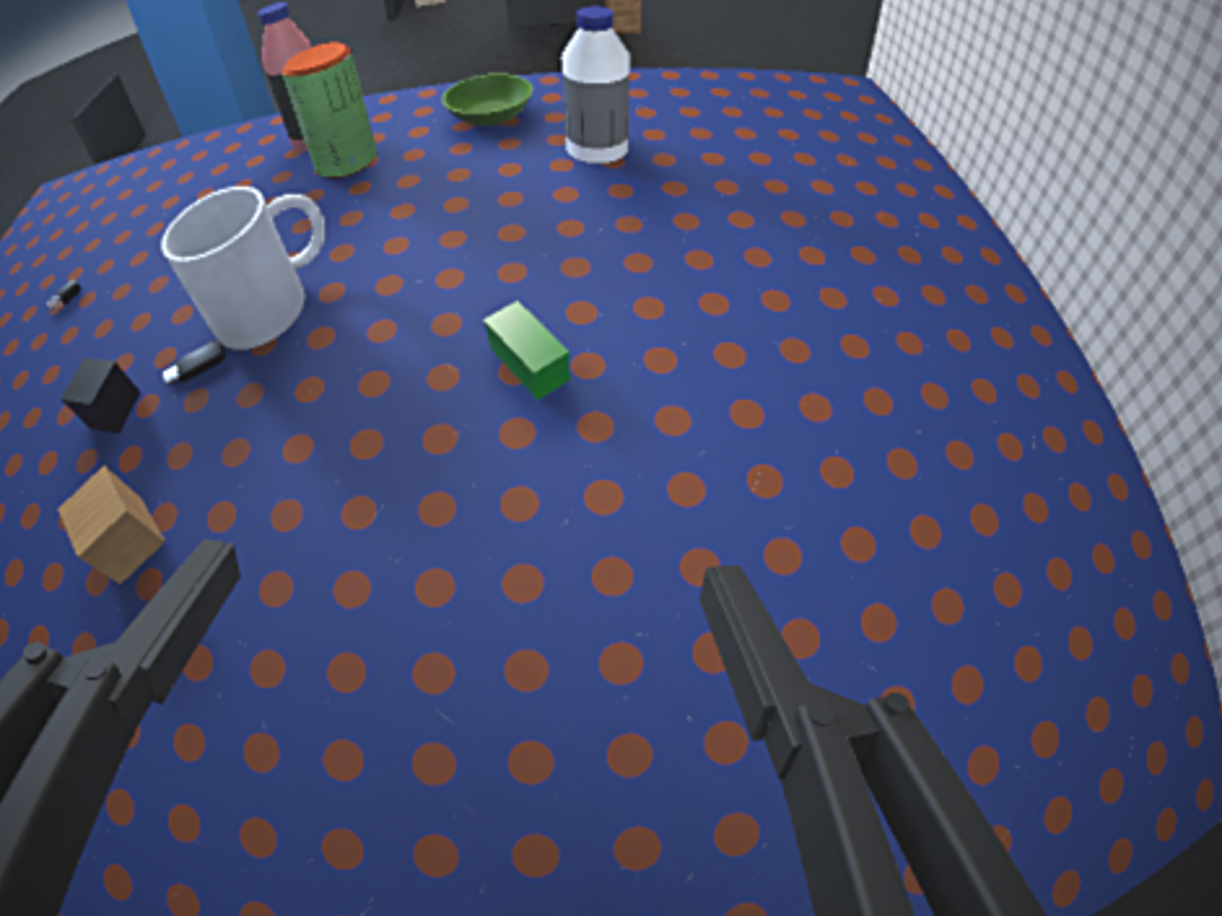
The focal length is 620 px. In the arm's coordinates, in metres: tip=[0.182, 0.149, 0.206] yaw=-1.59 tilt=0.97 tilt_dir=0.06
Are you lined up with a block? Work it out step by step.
Block: at (527, 351)
Spot straight below the gripper: (533, 701)
Offset right in the picture ≈ -0.005 m
Offset up in the picture ≈ 0.197 m
Picture right, in the arm's axes = (cos(yaw), sin(yaw)) = (cos(-1.59), sin(-1.59)) = (-0.019, -1.000)
Picture up, in the arm's axes = (-sin(yaw), cos(yaw)) = (1.000, -0.019)
Move = offset right × picture right + offset up × picture up = -0.005 × (-0.019, -1.000) + 0.197 × (1.000, -0.019) = (0.197, 0.001) m
Goal = tip + move = (0.182, 0.149) + (0.197, 0.001) = (0.379, 0.150) m
Length of the move = √(0.197² + 0.001²) = 0.197 m
Lined up (within 0.02 m)? 0.197 ≥ 0.02, so no
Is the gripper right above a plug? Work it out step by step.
Plug: at (195, 364)
Spot straight below the gripper: (533, 701)
Offset right in the picture ≈ -0.257 m
Offset up in the picture ≈ 0.217 m
Picture right, in the arm's axes = (cos(yaw), sin(yaw)) = (cos(-1.59), sin(-1.59)) = (-0.019, -1.000)
Picture up, in the arm's axes = (-sin(yaw), cos(yaw)) = (1.000, -0.019)
Move = offset right × picture right + offset up × picture up = -0.257 × (-0.019, -1.000) + 0.217 × (1.000, -0.019) = (0.222, 0.253) m
Goal = tip + move = (0.182, 0.149) + (0.222, 0.253) = (0.404, 0.402) m
Length of the move = √(0.222² + 0.253²) = 0.337 m
Lined up (within 0.02 m)? 0.337 ≥ 0.02, so no
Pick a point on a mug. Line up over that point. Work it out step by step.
Mug: at (242, 271)
Spot straight below the gripper: (533, 701)
Offset right in the picture ≈ -0.198 m
Offset up in the picture ≈ 0.249 m
Picture right, in the arm's axes = (cos(yaw), sin(yaw)) = (cos(-1.59), sin(-1.59)) = (-0.019, -1.000)
Picture up, in the arm's axes = (-sin(yaw), cos(yaw)) = (1.000, -0.019)
Move = offset right × picture right + offset up × picture up = -0.198 × (-0.019, -1.000) + 0.249 × (1.000, -0.019) = (0.253, 0.193) m
Goal = tip + move = (0.182, 0.149) + (0.253, 0.193) = (0.435, 0.342) m
Length of the move = √(0.253² + 0.193²) = 0.318 m
Lined up before the move (within 0.02 m)? 0.318 ≥ 0.02, so no
